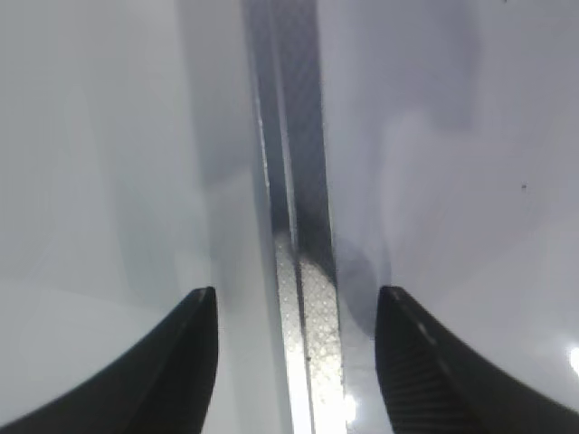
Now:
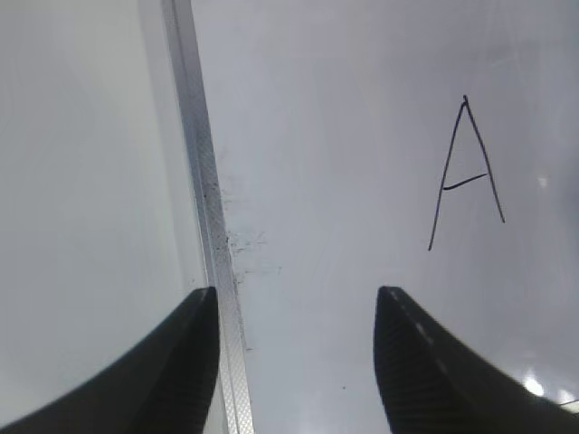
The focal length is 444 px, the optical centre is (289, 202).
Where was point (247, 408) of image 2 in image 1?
out of view
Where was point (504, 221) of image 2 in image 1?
out of view
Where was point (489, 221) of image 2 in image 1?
out of view
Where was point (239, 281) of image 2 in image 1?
out of view
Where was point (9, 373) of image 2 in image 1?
out of view
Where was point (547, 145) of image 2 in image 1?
out of view
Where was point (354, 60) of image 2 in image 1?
out of view
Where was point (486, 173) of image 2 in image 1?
out of view
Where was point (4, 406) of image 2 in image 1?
out of view
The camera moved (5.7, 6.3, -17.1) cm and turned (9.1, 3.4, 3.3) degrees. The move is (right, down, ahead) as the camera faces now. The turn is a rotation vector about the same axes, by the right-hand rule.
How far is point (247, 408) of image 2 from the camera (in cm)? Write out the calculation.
Same point in image 1: out of view, so can't triangulate
Depth ≈ 29.8 cm
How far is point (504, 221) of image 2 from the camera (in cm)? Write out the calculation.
Same point in image 1: out of view, so can't triangulate
Depth ≈ 32.7 cm
